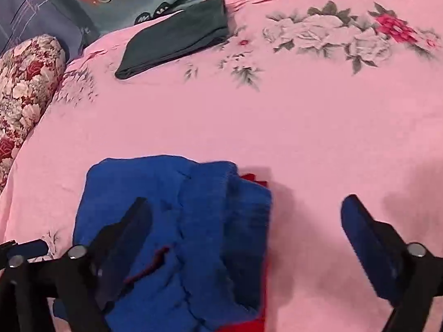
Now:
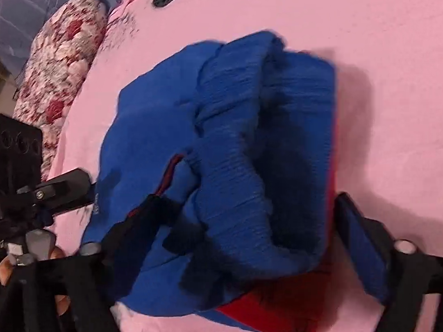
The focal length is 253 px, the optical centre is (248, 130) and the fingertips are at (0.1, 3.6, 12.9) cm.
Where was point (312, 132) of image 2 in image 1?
[255, 239]
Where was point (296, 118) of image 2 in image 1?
[246, 230]
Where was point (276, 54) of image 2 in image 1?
[233, 182]
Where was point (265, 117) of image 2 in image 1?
[225, 229]
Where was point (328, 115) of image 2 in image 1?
[262, 229]
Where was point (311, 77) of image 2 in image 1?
[257, 202]
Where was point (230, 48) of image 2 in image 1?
[201, 173]
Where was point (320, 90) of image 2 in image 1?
[262, 212]
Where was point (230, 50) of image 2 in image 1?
[202, 176]
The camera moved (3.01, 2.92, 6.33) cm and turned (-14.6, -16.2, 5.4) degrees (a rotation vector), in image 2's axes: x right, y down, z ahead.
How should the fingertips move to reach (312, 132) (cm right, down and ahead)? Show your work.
Match in image 1: (255, 239)
Lens distortion: too large to triangulate
Depth by eye ≈ 11.0 cm
Right of the camera = (x − centre x) × depth ÷ focal length = (312 − 248) × 11.0 ÷ 253 = 2.8 cm
Down from the camera = (y − centre y) × depth ÷ focal length = (132 − 130) × 11.0 ÷ 253 = 0.1 cm
Offset = (right, down, depth) − fingertips = (2.8, 0.1, 11.0) − (0.1, 3.6, 12.9) = (2.7, -3.5, -1.9) cm
Between the fingers? no
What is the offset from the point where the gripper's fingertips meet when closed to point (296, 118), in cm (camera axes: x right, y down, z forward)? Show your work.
Match in image 1: (246, 230)
Lens distortion: too large to triangulate
Depth by eye ≈ 11.4 cm
Right of the camera = (x − centre x) × depth ÷ focal length = (296 − 248) × 11.4 ÷ 253 = 2.2 cm
Down from the camera = (y − centre y) × depth ÷ focal length = (118 − 130) × 11.4 ÷ 253 = -0.5 cm
Offset = (right, down, depth) − fingertips = (2.2, -0.5, 11.4) − (0.1, 3.6, 12.9) = (2.1, -4.1, -1.5) cm
Between the fingers? no
